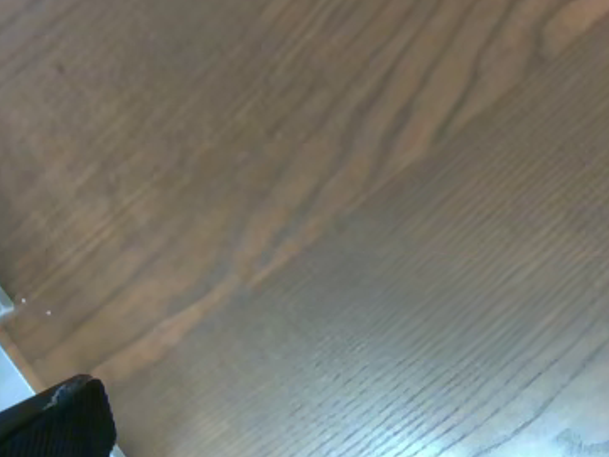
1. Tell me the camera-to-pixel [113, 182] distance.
0.346 meters
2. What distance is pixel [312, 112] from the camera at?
0.321 meters
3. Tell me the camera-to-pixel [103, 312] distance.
0.353 meters
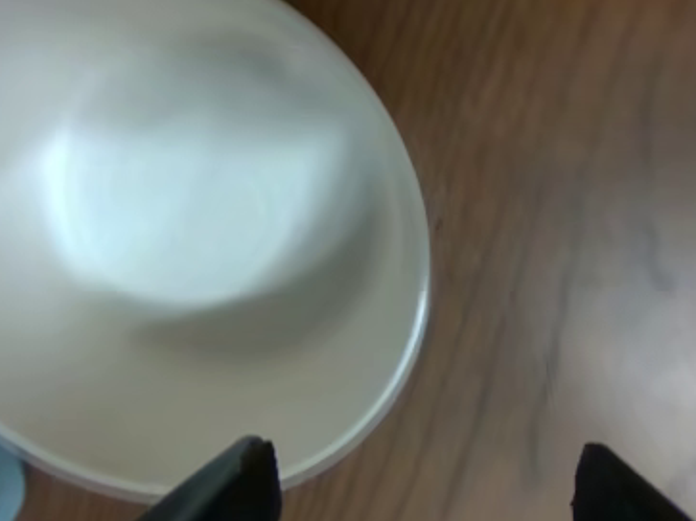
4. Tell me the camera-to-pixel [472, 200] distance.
0.164 meters
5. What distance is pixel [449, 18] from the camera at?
0.150 meters
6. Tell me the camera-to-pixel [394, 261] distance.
0.173 meters
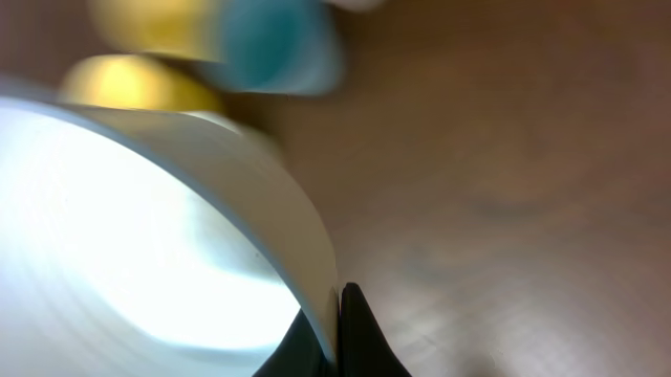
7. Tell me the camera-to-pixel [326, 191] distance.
0.295 meters
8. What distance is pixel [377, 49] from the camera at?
0.269 meters
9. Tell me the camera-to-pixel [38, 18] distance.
0.361 meters
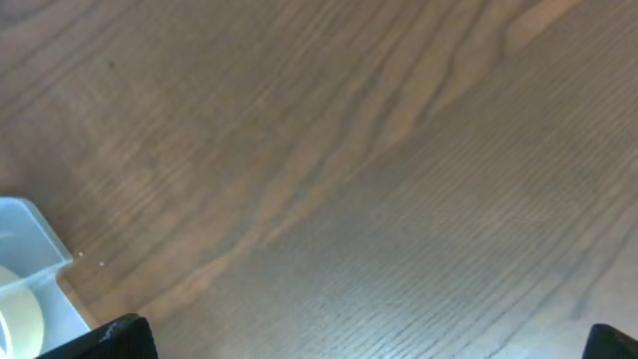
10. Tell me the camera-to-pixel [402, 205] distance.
0.316 meters
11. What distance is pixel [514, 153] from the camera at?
0.302 meters
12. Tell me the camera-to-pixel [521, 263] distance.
0.303 meters
